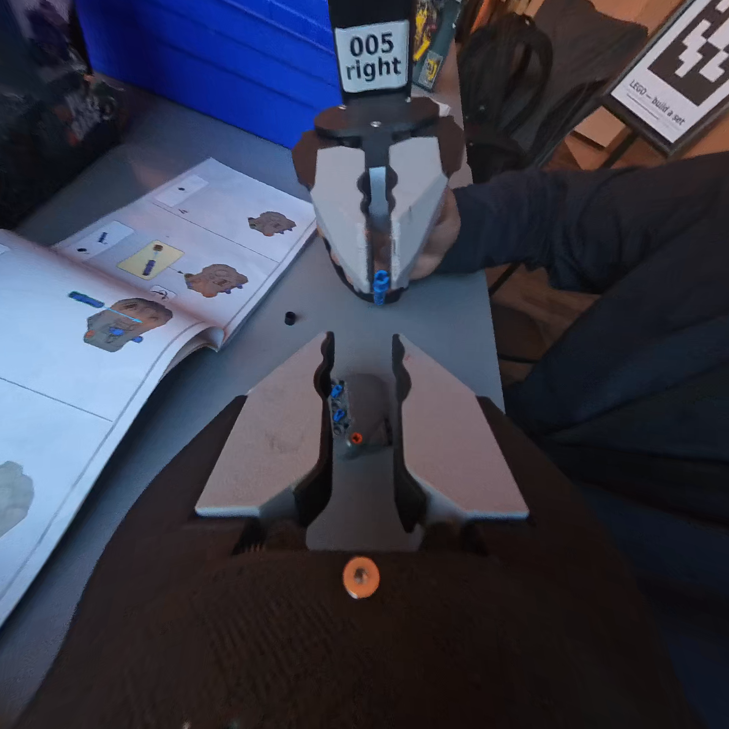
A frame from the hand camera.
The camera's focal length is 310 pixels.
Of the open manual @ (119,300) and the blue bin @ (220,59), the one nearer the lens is the open manual.
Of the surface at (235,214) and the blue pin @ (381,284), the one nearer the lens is the blue pin @ (381,284).
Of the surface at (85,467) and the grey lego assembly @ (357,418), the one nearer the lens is the surface at (85,467).
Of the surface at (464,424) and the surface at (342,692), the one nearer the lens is the surface at (342,692).
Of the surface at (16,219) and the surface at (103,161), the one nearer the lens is the surface at (16,219).
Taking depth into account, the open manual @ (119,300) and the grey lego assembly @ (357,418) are 142 millimetres apart.
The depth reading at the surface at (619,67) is 840 millimetres.
